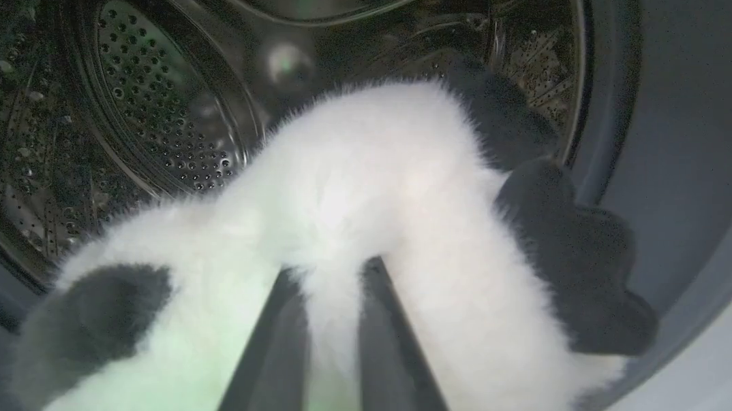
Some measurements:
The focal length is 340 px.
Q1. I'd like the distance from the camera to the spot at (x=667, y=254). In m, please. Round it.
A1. That's 0.12m.

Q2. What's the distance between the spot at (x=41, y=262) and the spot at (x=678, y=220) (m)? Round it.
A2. Best guess: 0.31m.

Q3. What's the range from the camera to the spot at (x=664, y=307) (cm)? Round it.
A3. Estimated at 12cm.

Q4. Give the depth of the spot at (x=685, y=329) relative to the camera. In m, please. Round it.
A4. Maybe 0.12m.

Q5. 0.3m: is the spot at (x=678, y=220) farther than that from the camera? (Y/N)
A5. N

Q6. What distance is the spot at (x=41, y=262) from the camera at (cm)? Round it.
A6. The depth is 18cm.

